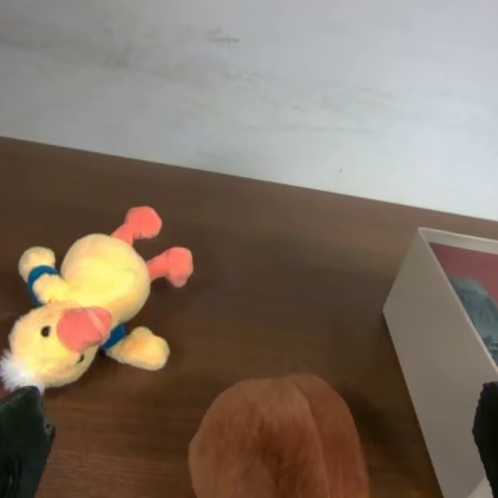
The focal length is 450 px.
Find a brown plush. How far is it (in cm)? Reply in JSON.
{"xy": [275, 444], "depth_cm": 18.9}
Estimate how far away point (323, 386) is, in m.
0.22
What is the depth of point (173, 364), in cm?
31.9
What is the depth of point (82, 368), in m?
0.28
